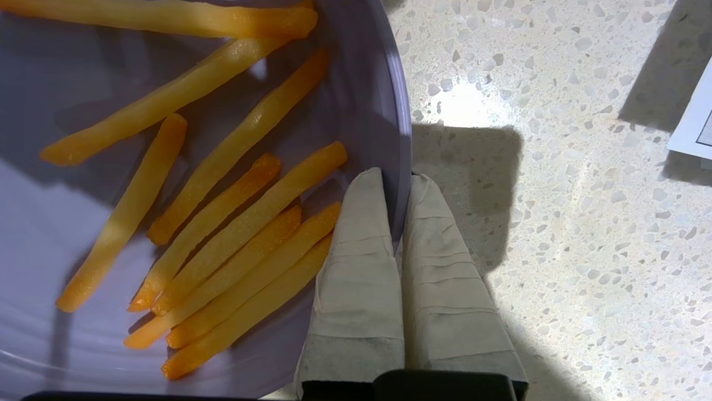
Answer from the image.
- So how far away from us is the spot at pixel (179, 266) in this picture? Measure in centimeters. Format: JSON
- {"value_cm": 15.7}
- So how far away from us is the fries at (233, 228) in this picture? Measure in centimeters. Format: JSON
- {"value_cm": 14.7}
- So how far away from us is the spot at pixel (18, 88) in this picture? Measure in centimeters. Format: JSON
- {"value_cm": 14.2}
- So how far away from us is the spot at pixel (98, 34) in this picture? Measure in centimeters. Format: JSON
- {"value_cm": 13.5}
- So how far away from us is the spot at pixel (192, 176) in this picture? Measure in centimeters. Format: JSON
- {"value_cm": 14.6}
